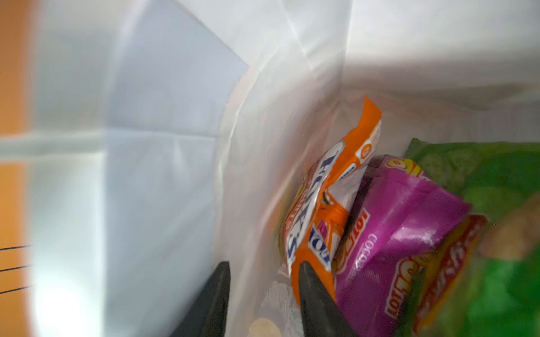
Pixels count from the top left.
**Question:** Does the end effector need a leftward or rightward shift to align with the magenta packet?
**Answer:** right

**Question:** depth of the magenta packet
Answer in meters.
**Answer:** 0.116 metres

**Question:** Homework: given the wrist camera view, must the robot's hand move up or down to point directly at the magenta packet?
**Answer:** up

